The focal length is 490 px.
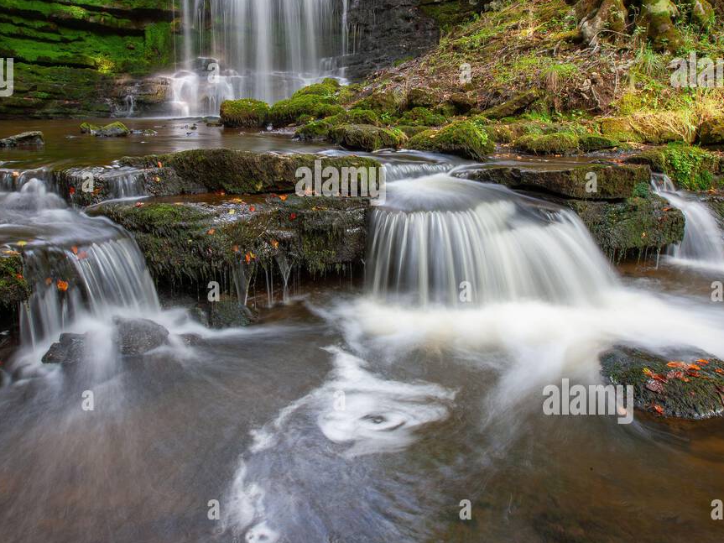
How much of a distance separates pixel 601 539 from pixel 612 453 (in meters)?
0.68

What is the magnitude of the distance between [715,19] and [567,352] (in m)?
8.73

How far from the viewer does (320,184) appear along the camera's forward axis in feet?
17.9

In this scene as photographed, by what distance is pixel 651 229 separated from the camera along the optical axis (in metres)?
5.80

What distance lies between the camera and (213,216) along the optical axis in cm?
448

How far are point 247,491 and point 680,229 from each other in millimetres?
5579

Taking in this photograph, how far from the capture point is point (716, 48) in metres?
8.49

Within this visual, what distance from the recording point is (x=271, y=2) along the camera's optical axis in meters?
16.2

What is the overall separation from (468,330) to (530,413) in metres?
1.22

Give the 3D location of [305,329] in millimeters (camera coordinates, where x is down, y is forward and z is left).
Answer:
(501, 4494, 513)

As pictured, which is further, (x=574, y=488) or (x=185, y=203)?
(x=185, y=203)

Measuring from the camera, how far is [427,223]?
5.19m

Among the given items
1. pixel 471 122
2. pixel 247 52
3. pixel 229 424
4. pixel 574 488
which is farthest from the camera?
pixel 247 52

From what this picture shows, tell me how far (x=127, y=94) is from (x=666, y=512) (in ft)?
52.6

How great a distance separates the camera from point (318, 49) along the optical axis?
16.4 meters

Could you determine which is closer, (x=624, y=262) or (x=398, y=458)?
(x=398, y=458)

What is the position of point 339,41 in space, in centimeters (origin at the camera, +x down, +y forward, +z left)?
(-799, 1641, 80)

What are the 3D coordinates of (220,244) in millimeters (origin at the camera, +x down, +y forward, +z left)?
(-255, 4417, 1288)

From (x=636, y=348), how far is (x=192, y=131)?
32.0ft

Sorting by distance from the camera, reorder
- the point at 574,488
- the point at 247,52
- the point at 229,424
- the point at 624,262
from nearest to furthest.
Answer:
the point at 574,488
the point at 229,424
the point at 624,262
the point at 247,52

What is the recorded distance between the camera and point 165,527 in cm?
251

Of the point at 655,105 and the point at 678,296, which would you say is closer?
the point at 678,296

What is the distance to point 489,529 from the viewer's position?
8.30 feet
